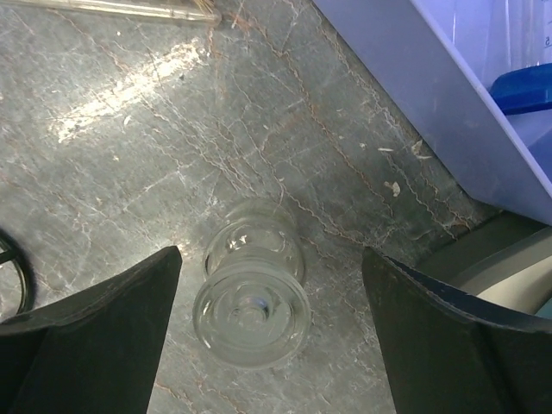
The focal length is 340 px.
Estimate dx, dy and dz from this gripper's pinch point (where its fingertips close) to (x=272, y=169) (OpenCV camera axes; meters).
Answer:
(0.001, -0.042, 0.037)

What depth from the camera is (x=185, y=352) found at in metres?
0.21

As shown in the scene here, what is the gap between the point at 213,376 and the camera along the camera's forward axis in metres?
0.22

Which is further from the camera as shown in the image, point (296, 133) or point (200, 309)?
point (296, 133)

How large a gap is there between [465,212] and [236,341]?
15.5 cm

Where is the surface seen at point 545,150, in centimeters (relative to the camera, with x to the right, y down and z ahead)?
(13.7, -2.9, 16.9)

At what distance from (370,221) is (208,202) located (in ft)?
0.31

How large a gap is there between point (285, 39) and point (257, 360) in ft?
0.49

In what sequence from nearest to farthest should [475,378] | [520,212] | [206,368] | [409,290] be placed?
[475,378], [409,290], [520,212], [206,368]

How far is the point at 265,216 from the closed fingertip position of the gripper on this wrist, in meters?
0.05

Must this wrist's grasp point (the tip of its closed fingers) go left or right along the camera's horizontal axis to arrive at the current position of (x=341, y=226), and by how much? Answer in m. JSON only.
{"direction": "right", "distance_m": 0.040}

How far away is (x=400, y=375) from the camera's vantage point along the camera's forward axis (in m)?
0.10

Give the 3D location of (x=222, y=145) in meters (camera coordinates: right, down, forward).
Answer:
(-0.028, -0.034, 0.182)

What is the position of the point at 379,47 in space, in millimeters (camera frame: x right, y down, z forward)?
(45, -68, 143)

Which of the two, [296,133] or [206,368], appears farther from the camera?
[206,368]

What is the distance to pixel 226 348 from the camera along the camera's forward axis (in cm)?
11.2

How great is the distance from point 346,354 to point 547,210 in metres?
0.14

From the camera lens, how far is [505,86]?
151 mm

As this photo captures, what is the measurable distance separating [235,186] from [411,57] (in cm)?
10.6

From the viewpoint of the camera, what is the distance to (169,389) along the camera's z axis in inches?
8.54

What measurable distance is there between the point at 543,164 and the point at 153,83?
199 mm

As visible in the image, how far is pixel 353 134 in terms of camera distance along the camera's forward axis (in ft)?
0.60

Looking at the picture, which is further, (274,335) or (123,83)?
(123,83)

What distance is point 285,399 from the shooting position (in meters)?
0.22

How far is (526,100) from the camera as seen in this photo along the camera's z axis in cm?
14.0

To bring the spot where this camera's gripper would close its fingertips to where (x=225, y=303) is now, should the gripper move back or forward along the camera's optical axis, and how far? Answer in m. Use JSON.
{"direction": "back", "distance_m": 0.040}

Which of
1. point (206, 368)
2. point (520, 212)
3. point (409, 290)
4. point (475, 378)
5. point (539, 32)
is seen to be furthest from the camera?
point (206, 368)
